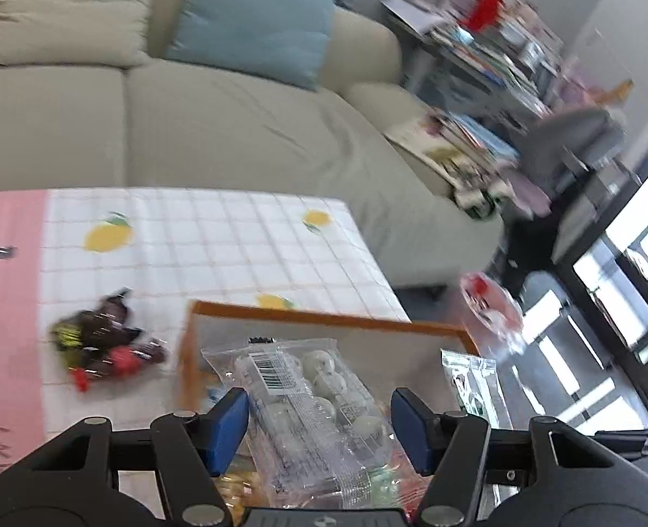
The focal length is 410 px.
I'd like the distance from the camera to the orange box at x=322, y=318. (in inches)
Approx. 14 inches.
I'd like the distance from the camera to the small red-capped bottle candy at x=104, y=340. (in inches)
Approx. 13 inches.
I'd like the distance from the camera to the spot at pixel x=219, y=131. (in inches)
Approx. 29 inches.
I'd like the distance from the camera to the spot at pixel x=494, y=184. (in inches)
Approx. 42 inches.
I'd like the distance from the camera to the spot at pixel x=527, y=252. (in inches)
Approx. 49 inches.
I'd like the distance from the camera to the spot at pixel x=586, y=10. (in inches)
Approx. 62 inches.
